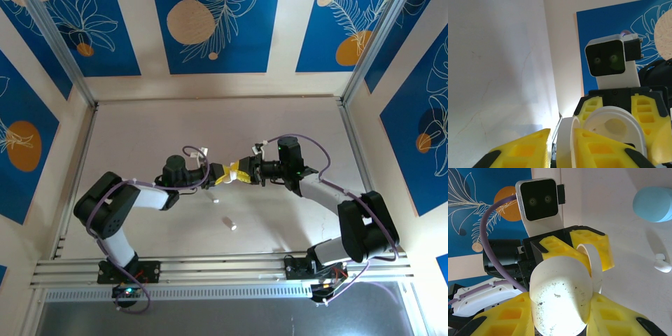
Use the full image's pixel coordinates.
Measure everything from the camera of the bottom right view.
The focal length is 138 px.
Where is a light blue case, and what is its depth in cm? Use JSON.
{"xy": [654, 203], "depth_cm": 17.0}
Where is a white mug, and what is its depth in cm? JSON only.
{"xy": [560, 304], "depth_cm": 7.1}
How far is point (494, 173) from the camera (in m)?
0.60
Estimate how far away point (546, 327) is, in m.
0.07
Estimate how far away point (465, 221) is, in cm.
62.2
